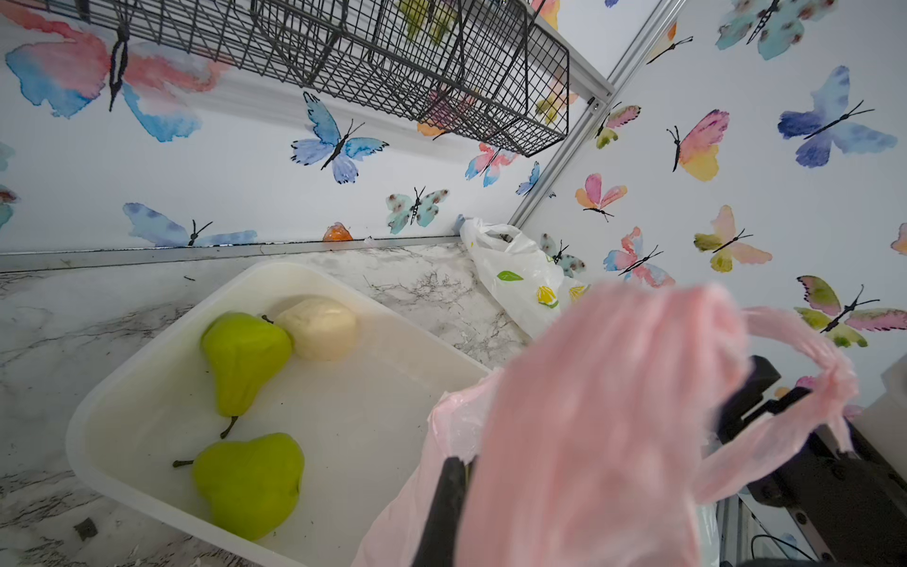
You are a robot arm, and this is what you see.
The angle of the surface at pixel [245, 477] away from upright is 87 degrees.
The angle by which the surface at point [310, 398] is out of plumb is 89 degrees.
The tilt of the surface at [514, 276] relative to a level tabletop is 43 degrees.
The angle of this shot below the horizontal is 35 degrees.
